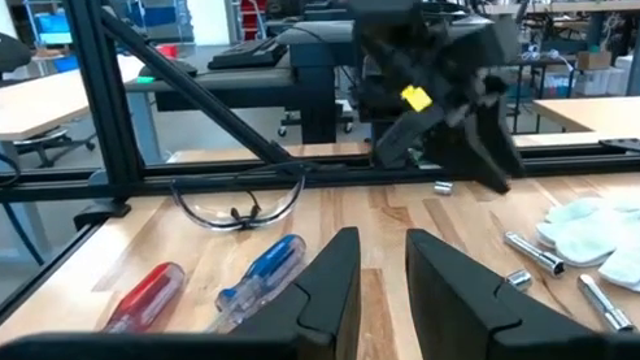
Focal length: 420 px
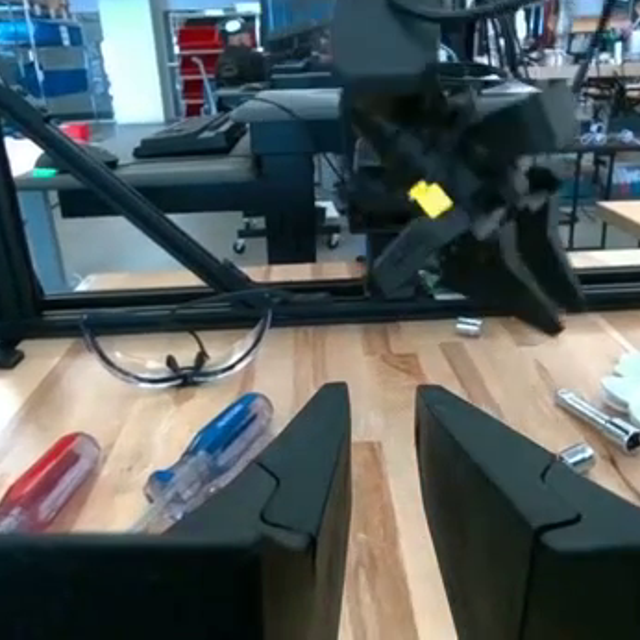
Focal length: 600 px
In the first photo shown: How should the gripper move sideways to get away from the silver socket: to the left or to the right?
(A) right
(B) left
B
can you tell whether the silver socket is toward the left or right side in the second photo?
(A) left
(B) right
B
